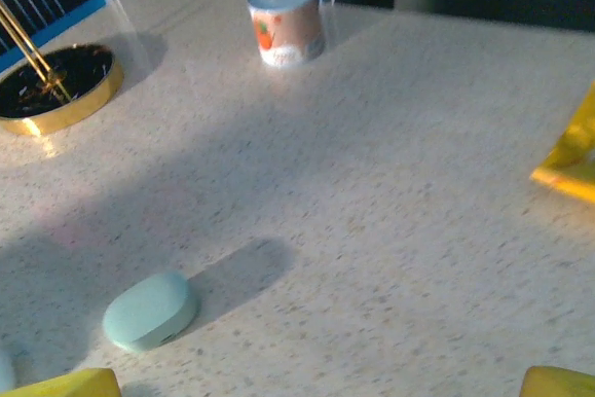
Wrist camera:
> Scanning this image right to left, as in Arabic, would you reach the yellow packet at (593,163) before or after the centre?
before
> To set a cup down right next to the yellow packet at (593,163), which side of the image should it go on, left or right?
right
